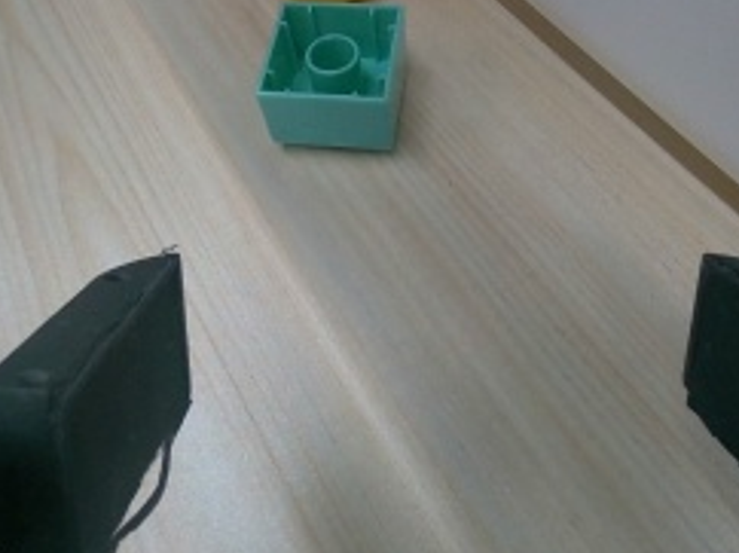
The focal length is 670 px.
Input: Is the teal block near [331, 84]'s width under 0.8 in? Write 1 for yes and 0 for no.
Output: 0
